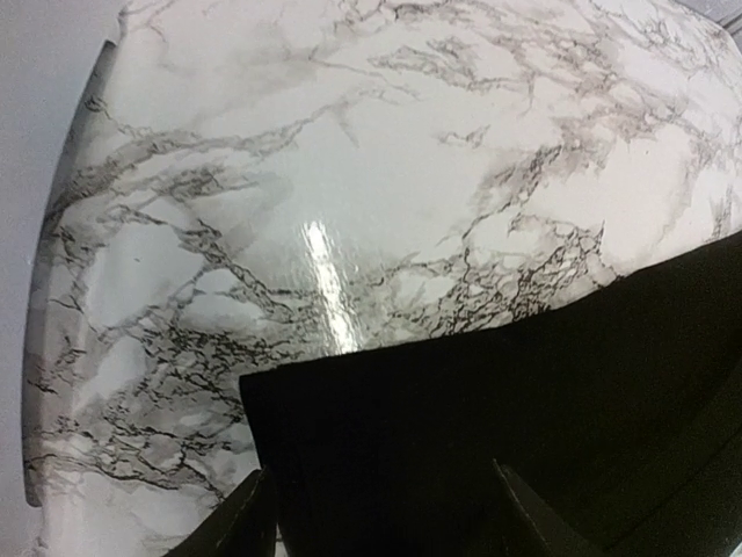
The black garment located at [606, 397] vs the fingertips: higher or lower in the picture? higher
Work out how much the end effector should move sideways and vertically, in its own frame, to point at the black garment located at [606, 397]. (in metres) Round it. right by 0.12 m / down by 0.04 m
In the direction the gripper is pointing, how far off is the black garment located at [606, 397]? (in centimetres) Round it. approximately 8 cm
